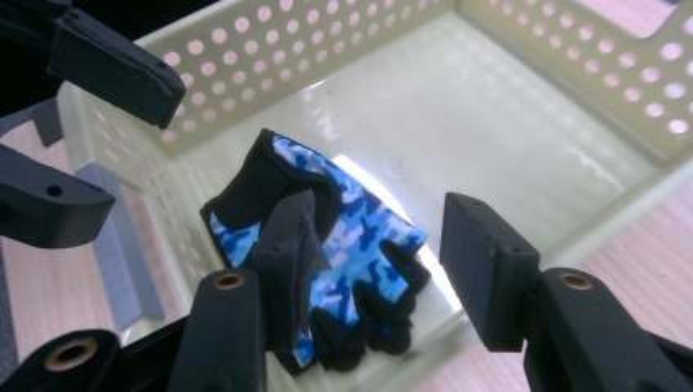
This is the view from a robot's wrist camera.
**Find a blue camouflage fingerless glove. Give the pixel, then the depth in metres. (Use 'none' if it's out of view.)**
365,234, 0.19 meters

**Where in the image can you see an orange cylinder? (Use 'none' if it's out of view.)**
none

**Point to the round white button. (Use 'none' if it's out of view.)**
none

